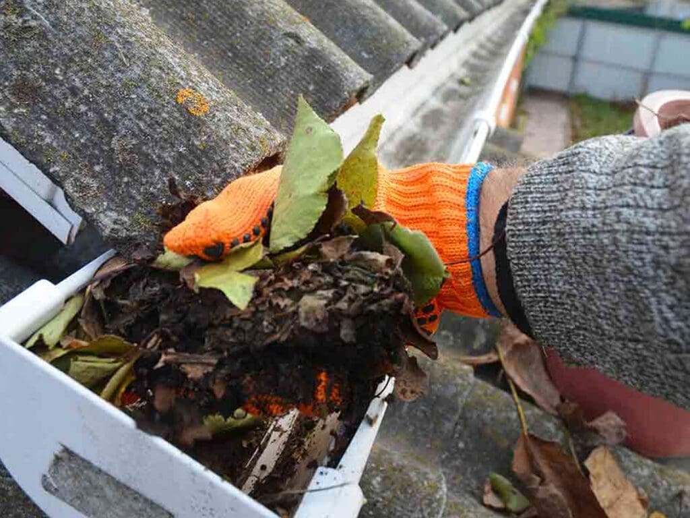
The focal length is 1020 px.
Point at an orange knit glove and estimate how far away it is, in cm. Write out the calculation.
Position in the image: (395, 197)
Edge pixels: (174, 227), (478, 233)
Apparent size = √((478 − 174)² + (233 − 227)²) = 304 px
Real size ≈ 18.0 cm
Distance from the camera = focal length × real size ÷ apparent size = 1020 × 18.0 ÷ 304 = 60.4 cm
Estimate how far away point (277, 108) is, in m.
0.725
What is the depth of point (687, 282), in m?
0.500
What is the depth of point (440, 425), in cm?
80.8
